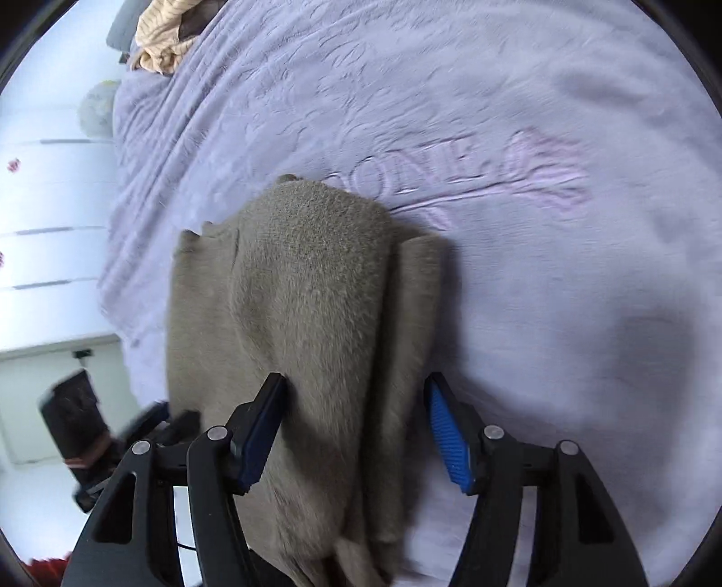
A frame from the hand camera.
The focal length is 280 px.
What depth does the camera see the spot at (x=414, y=313) at?
a) 7.7 inches b) 13.2 inches c) 22.6 inches d) 4.5 inches
Answer:
d)
What depth does the camera see the spot at (x=325, y=354) at?
a) 4.4 inches b) 6.6 inches
Answer:
a)
What depth does the camera see the spot at (x=493, y=300) at?
a) 1.1 inches b) 2.2 inches c) 9.3 inches d) 4.5 inches
Answer:
d)
What depth does the camera see the spot at (x=400, y=393) at?
a) 4.5 inches b) 6.4 inches c) 3.1 inches d) 9.1 inches
Answer:
a)
What depth does the camera see the spot at (x=501, y=155) at?
a) 8.9 inches b) 4.1 inches
Answer:
b)
What depth does the camera see the spot at (x=235, y=447) at?
a) 2.9 inches b) 1.8 inches
Answer:
a)
Range to the spot at (x=323, y=257)?
a) 9.3 inches b) 4.6 inches
Answer:
b)
